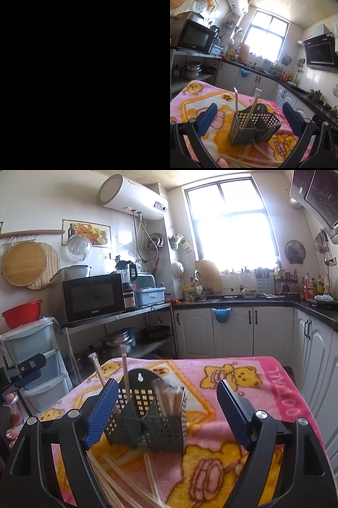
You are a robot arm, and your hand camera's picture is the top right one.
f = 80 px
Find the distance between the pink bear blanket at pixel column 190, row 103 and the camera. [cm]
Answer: Its depth is about 30.7 cm.
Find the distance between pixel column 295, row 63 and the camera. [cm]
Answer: Its depth is about 208.7 cm.
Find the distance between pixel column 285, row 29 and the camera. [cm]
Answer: Its depth is about 198.7 cm.
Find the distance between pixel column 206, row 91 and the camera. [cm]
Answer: Its depth is about 48.5 cm.
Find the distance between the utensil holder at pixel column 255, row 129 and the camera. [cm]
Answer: Its depth is about 22.0 cm.
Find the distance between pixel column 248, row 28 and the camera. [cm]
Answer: Its depth is about 191.7 cm.
